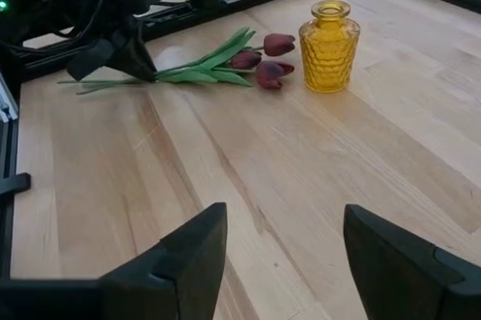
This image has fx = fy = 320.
> Would nudging the camera rightward bring the yellow vase closer to the middle of the view?
yes
> If the frame were rotated by one half-turn, where would the yellow vase sit relative to the leaf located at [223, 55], left or right?
left
